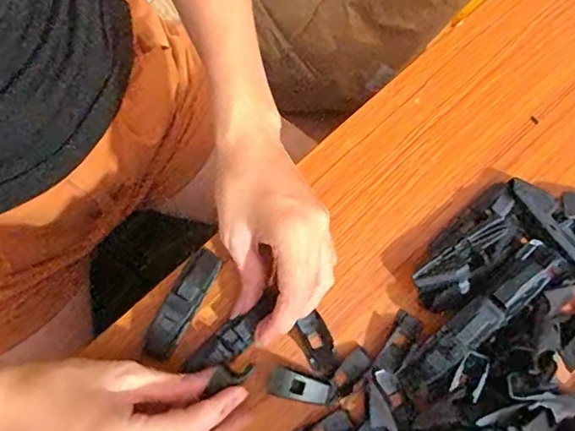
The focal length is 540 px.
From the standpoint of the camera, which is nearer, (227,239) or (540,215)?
(227,239)

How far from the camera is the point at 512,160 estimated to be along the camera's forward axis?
0.384 metres

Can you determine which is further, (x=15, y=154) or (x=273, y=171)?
(x=15, y=154)

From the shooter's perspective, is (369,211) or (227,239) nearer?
(227,239)

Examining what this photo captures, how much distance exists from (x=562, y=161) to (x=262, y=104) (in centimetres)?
22.2

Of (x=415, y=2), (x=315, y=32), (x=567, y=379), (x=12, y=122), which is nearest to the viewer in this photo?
(x=567, y=379)

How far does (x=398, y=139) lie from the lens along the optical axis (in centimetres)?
38.1

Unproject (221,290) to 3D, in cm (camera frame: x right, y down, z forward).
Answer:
(-4.4, 4.9, 35.6)

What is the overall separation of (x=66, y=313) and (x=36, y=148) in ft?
0.703

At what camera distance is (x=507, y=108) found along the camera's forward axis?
390 millimetres

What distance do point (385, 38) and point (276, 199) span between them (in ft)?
1.815

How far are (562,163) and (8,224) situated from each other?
0.432 metres

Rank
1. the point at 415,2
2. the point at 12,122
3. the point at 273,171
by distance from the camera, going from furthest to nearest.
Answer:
the point at 415,2, the point at 12,122, the point at 273,171

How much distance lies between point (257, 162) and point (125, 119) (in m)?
0.197

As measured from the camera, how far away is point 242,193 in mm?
317

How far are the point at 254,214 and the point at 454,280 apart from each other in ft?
0.449

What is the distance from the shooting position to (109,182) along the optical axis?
0.477 metres

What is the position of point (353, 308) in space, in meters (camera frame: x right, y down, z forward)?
(0.044, 0.062, 0.357)

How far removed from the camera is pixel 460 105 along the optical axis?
0.388m

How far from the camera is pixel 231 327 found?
1.112 ft

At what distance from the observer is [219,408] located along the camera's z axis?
0.969 feet

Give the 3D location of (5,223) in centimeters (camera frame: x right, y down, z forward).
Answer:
(-22.9, 0.7, 43.8)

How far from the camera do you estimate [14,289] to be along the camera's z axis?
50.1 cm
